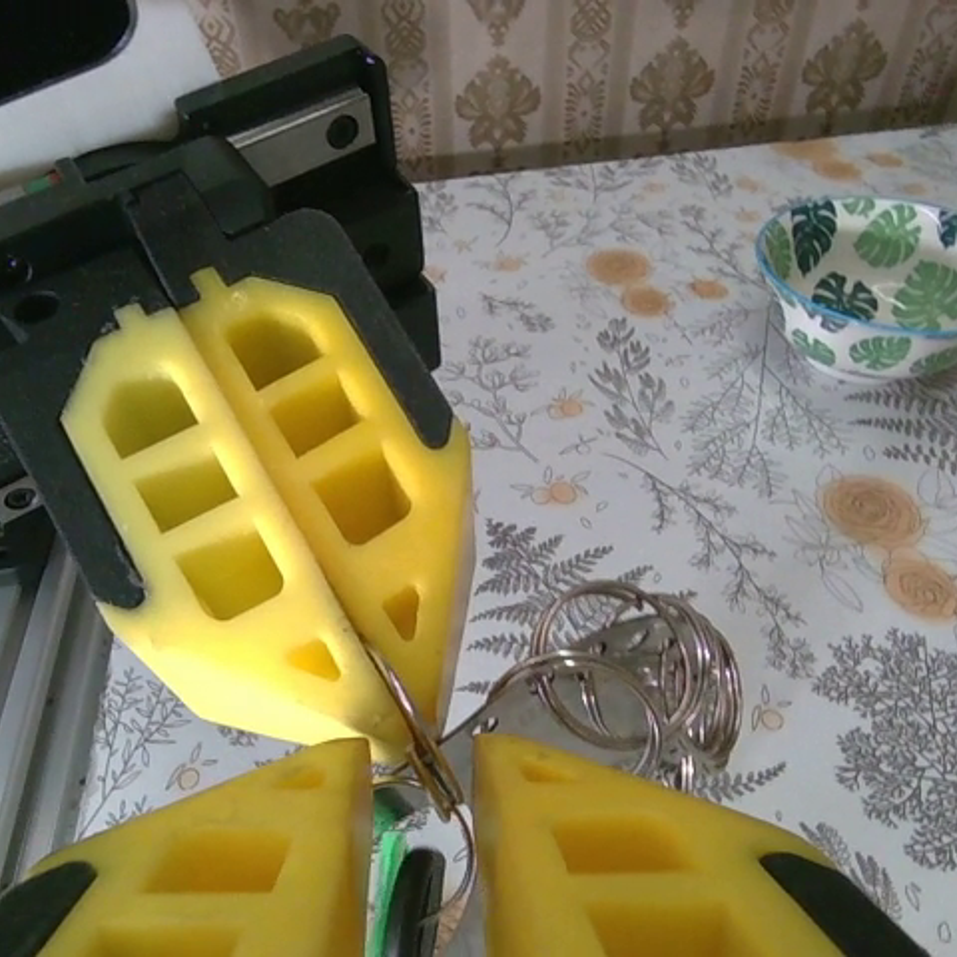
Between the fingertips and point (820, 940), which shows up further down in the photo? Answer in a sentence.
Point (820, 940) is further down in the photo.
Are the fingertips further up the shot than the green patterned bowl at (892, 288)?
No.
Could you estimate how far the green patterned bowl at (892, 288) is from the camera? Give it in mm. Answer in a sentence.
The green patterned bowl has a depth from the camera of 409 millimeters.
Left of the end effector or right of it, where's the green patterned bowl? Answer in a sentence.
To grasp the green patterned bowl, the jaws have to slide right.
